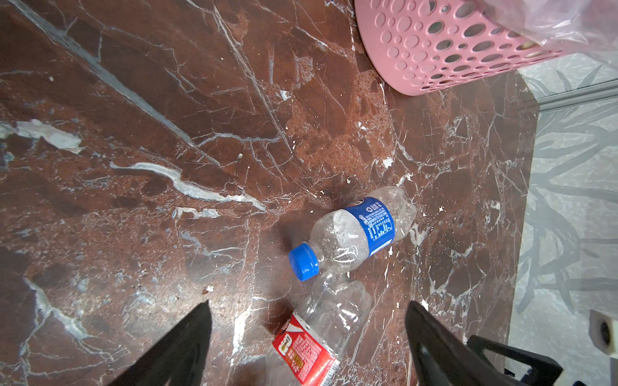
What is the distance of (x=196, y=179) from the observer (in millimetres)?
192

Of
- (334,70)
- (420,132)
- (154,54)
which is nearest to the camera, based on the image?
(154,54)

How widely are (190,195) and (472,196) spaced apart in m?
0.508

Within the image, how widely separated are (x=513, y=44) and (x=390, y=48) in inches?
4.40

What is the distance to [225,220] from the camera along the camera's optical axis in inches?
8.09

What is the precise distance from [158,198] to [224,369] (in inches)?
6.40

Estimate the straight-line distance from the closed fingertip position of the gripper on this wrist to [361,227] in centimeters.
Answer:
13.8

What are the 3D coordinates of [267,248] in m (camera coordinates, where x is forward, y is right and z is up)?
(0.227, -0.042, -0.055)

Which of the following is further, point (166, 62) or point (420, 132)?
point (420, 132)

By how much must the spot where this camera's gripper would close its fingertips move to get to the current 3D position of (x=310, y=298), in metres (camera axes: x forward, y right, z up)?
(0.126, 0.003, -0.050)

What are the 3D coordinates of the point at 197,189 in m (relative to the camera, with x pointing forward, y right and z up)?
(0.193, -0.098, 0.002)

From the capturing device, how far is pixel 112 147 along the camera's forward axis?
0.539 feet

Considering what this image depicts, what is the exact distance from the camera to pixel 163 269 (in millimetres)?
182

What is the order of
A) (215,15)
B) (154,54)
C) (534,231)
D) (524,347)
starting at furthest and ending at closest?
(534,231) → (524,347) → (215,15) → (154,54)

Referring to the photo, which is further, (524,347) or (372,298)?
(524,347)

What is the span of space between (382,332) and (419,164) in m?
0.247

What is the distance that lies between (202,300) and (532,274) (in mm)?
824

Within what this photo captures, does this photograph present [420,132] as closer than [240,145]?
No

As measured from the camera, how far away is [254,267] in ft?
0.723

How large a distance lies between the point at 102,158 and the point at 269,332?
21.0 cm

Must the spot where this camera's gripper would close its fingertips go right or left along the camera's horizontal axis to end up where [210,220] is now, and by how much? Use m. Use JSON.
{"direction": "left", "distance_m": 0.089}

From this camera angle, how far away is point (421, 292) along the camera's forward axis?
14.29 inches

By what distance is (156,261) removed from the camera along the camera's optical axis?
180 mm

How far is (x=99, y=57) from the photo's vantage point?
0.159m

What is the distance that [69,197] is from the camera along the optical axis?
0.153 m

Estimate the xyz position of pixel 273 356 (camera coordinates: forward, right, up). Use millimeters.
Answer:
(206, -33, -146)

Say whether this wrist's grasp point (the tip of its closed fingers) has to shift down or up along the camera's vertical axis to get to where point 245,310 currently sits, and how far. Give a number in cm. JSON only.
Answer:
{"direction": "down", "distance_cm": 5.9}
